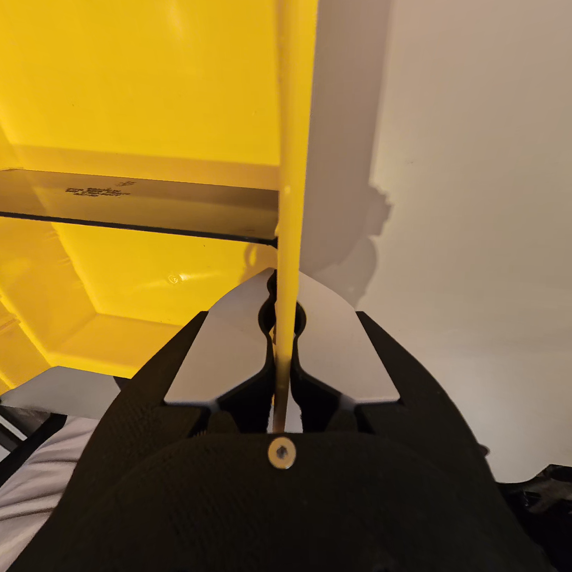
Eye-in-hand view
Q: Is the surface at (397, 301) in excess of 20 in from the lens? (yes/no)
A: No
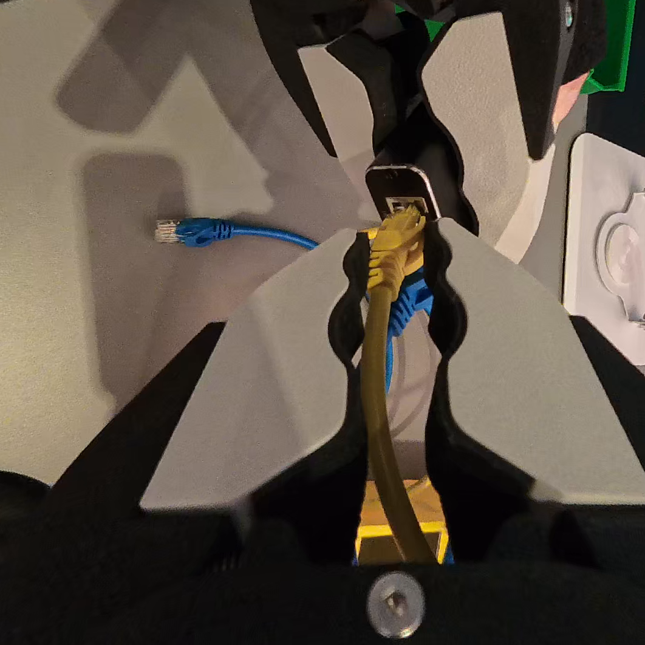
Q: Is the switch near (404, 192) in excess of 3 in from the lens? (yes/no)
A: Yes
